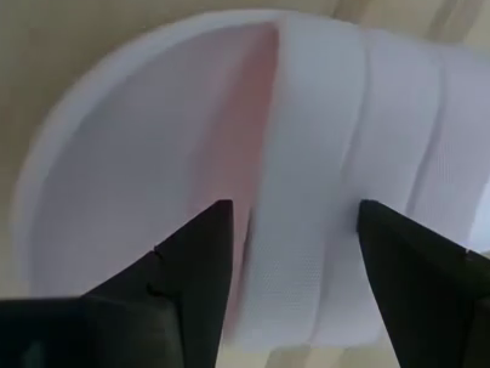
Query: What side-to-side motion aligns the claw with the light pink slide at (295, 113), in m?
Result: Maybe 0.003 meters to the left.
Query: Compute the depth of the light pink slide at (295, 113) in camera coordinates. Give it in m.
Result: Its depth is about 0.094 meters.
